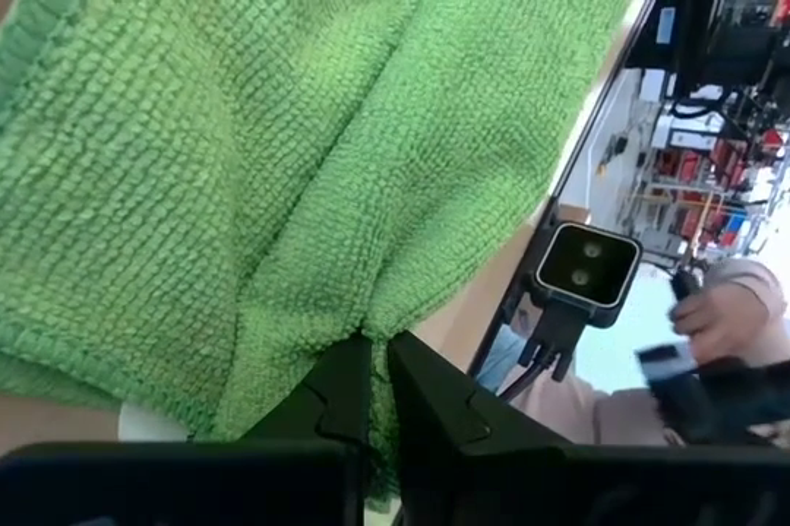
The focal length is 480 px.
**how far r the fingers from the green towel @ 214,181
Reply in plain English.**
The straight-line distance between the gripper tips and the green towel @ 214,181 is 5.3 centimeters.

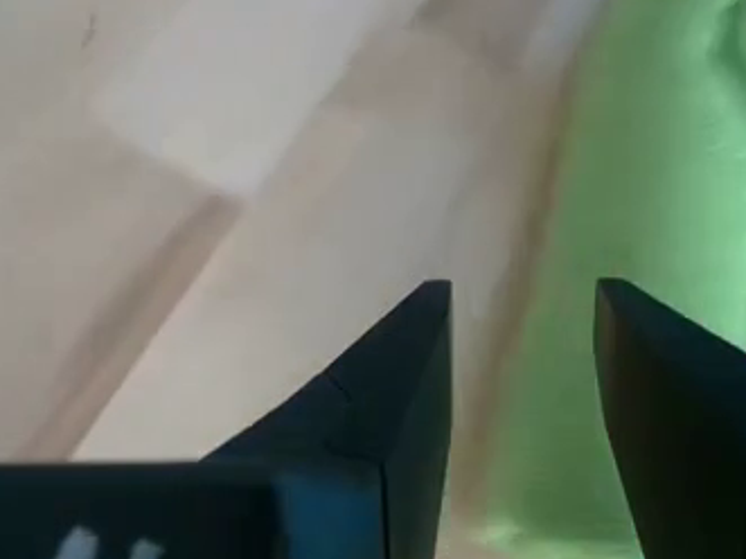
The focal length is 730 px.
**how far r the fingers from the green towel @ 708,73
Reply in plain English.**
The straight-line distance between the gripper tips and the green towel @ 708,73 is 10.6 centimeters.

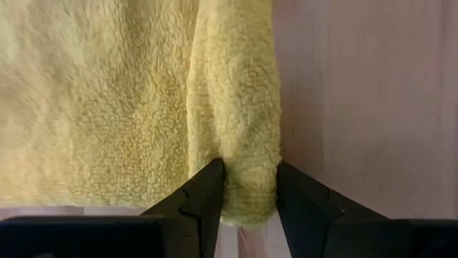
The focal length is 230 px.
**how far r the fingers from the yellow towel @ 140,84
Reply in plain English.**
The straight-line distance between the gripper tips and the yellow towel @ 140,84 is 6.9 centimeters.

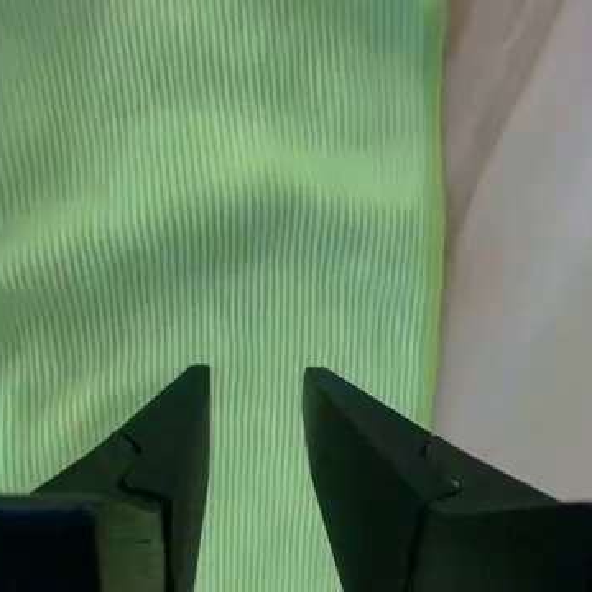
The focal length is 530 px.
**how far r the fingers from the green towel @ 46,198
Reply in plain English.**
The straight-line distance between the gripper tips and the green towel @ 46,198 is 8.0 centimeters.

